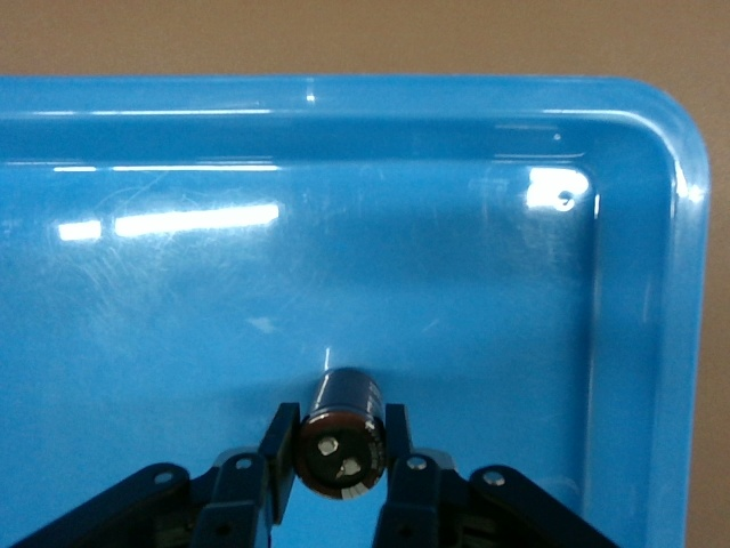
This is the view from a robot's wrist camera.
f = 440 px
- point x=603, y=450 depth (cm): 18.7
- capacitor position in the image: x=339, y=432
